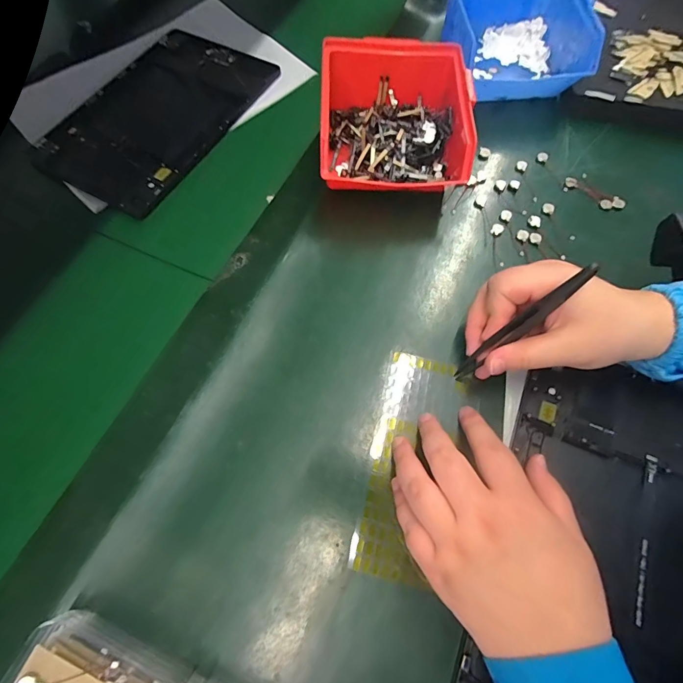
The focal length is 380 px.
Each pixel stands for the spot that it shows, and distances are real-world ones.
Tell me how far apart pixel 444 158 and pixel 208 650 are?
0.406 m

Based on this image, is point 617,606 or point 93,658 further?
point 617,606

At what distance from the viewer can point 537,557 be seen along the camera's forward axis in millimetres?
199

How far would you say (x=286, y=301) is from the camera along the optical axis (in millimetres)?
309

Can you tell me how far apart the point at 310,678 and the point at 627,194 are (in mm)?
443

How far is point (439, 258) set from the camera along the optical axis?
327 millimetres

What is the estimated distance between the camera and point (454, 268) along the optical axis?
0.322 meters

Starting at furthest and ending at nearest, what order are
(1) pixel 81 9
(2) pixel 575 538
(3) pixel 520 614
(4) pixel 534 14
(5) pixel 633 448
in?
(1) pixel 81 9
(4) pixel 534 14
(5) pixel 633 448
(2) pixel 575 538
(3) pixel 520 614

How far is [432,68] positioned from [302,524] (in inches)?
15.21

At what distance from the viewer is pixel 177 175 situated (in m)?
0.368

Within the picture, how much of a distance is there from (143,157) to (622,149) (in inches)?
18.06

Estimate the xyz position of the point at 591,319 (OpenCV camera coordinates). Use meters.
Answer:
(0.154, -0.014, 0.236)

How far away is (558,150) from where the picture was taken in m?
0.370

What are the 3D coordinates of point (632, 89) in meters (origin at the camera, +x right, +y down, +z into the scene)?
(0.292, -0.253, 0.386)

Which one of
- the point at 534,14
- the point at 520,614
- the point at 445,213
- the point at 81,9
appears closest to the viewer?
the point at 520,614

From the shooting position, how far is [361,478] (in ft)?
0.854

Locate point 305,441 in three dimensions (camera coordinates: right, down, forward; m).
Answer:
(-0.025, 0.070, 0.271)

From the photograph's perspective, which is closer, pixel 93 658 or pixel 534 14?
pixel 93 658

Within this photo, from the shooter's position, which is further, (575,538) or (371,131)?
(371,131)

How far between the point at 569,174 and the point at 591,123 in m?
0.066

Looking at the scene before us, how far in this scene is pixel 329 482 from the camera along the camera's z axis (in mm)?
259

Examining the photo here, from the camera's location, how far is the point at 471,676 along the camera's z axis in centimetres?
21.7

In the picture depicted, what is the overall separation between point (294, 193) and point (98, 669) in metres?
0.347
